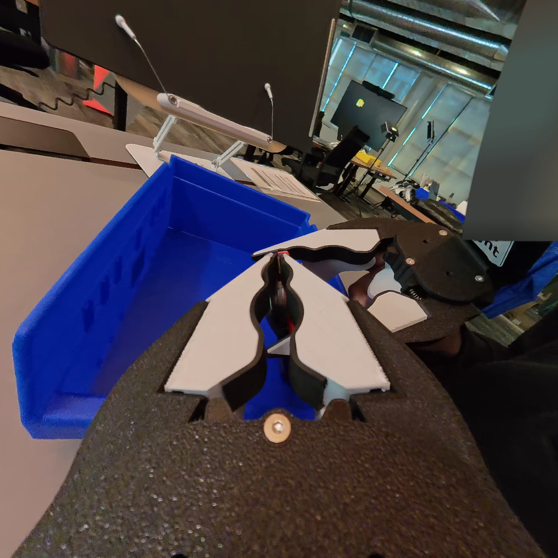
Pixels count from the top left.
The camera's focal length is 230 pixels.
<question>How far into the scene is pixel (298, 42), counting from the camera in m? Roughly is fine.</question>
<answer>0.46 m.</answer>
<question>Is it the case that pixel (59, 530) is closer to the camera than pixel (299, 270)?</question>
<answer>Yep.</answer>
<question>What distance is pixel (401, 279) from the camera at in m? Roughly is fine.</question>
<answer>0.18 m.</answer>
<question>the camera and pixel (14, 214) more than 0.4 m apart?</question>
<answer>Nope.</answer>
